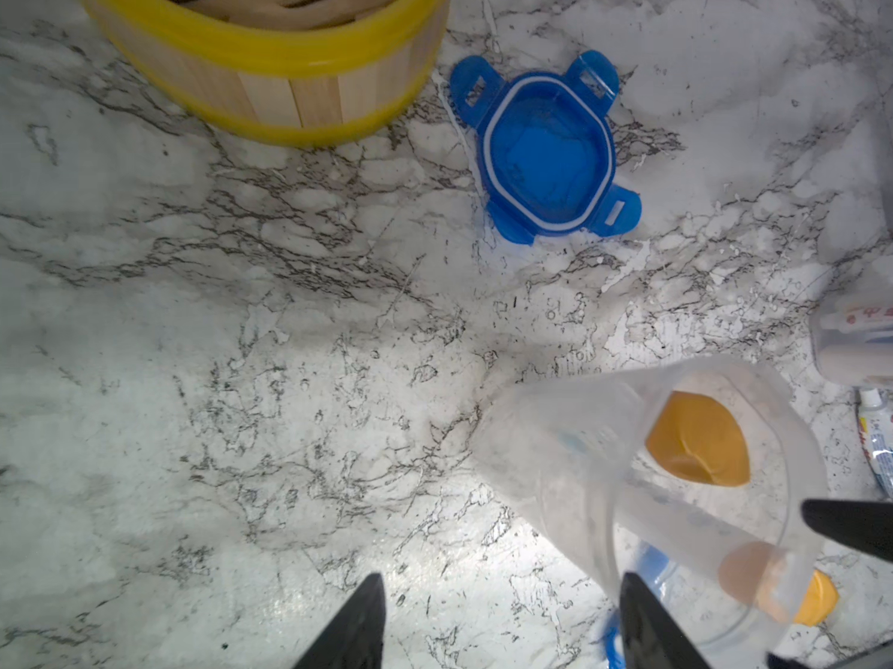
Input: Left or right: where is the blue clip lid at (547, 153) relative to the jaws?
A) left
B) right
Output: B
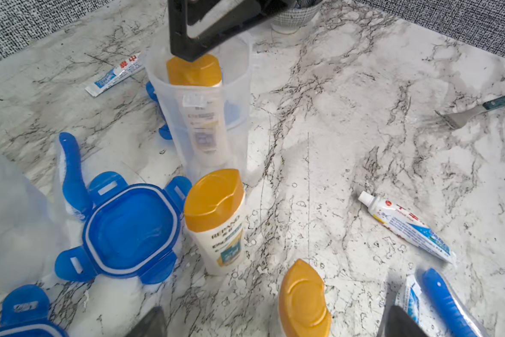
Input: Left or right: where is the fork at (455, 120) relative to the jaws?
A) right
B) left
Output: A
